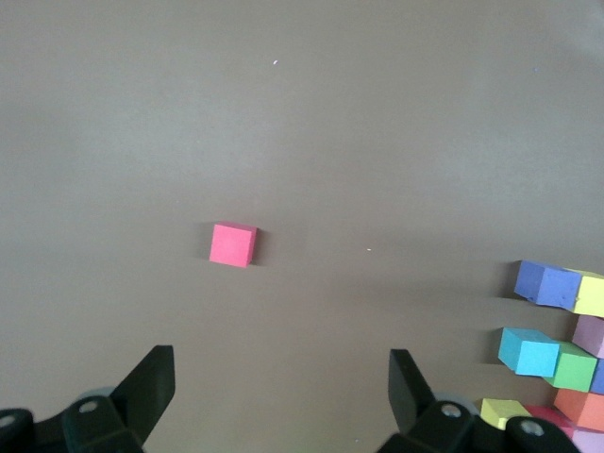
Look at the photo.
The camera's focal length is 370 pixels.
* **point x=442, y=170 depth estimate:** 61 centimetres
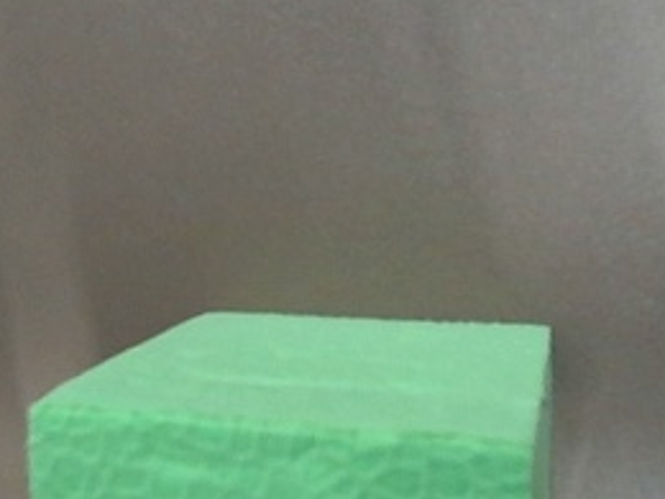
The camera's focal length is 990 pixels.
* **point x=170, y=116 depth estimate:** 17 centimetres
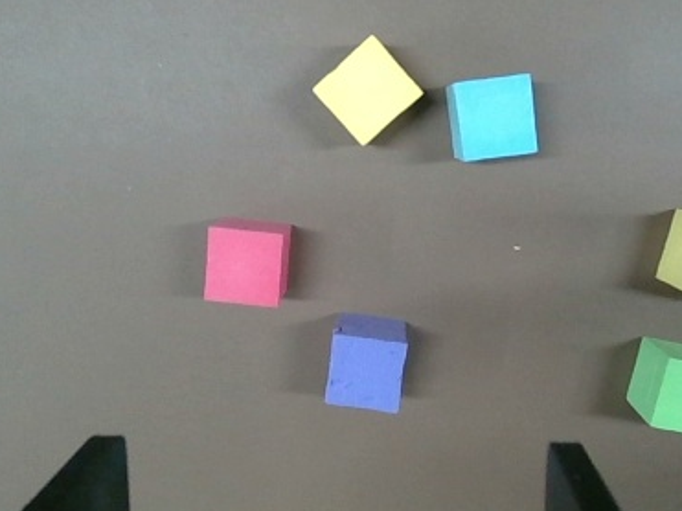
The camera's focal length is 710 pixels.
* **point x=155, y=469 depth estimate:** 67 centimetres
